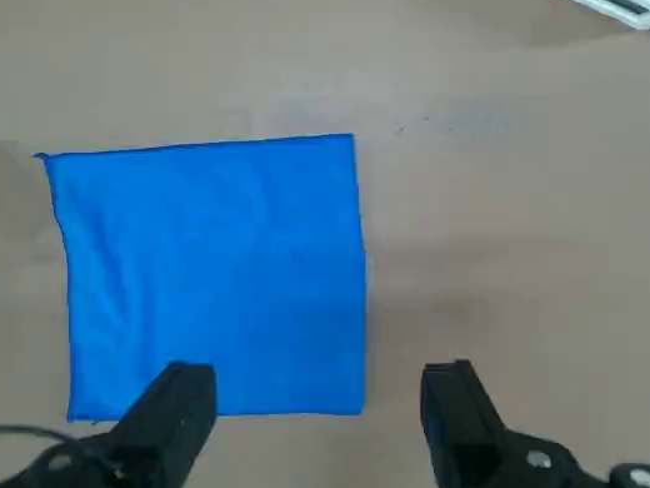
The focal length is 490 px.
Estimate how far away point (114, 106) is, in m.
0.58
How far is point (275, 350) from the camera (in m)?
0.61
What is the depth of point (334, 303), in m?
0.60
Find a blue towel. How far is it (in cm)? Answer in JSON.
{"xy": [216, 255], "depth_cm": 59.6}
